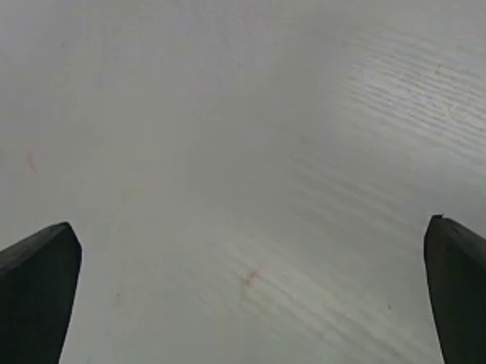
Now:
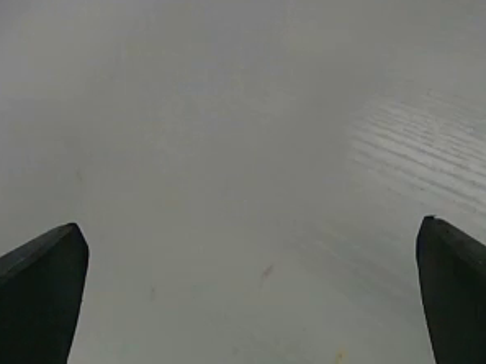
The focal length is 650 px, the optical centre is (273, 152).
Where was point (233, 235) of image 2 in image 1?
[207, 233]
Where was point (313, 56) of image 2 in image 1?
[296, 21]
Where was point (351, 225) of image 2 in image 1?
[345, 225]
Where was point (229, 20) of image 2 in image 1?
out of view
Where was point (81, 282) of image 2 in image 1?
on the gripper
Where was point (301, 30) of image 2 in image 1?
out of view
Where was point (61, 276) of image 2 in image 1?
on the gripper
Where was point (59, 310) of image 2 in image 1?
on the gripper
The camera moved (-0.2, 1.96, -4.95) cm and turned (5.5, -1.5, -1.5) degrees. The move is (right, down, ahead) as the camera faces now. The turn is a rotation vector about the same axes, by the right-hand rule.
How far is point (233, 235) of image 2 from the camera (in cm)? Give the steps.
In image 1: (207, 233)
Lens distortion: small
Corrected for the turn = (207, 233) rotated by (-5.5, 1.5, 1.5) degrees = (220, 295)
Shift in y = 295 − 235 = 60 px
Pixels from centre = 295 − 152 = 143 px
Depth = (focal length × move down − pixels from centre × move ahead) ÷ shift = (650 × 1.96 − 143 × (-4.95)) ÷ 60 = (1274 − (-707.85)) ÷ 60 = 1981.85 ÷ 60 = 33.0 cm
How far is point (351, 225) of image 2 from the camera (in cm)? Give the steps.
In image 1: (345, 225)
Lens distortion: small
Corrected for the turn = (345, 225) rotated by (-5.5, 1.5, 1.5) degrees = (361, 292)
Shift in y = 292 − 225 = 67 px
Pixels from centre = 292 − 152 = 140 px
Depth = (focal length × move down − pixels from centre × move ahead) ÷ shift = (650 × 1.96 − 140 × (-4.95)) ÷ 67 = (1274 − (-693)) ÷ 67 = 1967 ÷ 67 = 29.4 cm
